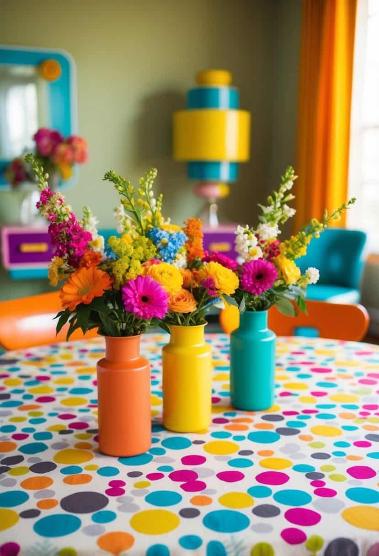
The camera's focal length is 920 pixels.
(1) Could you tell me how far apart point [170, 244] and the teal upholstered chair at pixel [335, 265] really are in cm? Answer in JSON.
Solution: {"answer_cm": 280}
(2) What is the depth value of the orange molded furniture piece at pixel [312, 321] in cm? Answer in JSON.
Solution: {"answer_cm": 252}
(3) Estimate, in the real 3D scene, the distance from the orange molded furniture piece at pixel [312, 321] to the teal ceramic vase at pixel [252, 363]. (Unit: cm) Answer in JSON.
Solution: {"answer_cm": 72}
(4) dist the orange ceramic vase at pixel [124, 398] to point [206, 455] in cm? Answer in JSON.
Solution: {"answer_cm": 18}
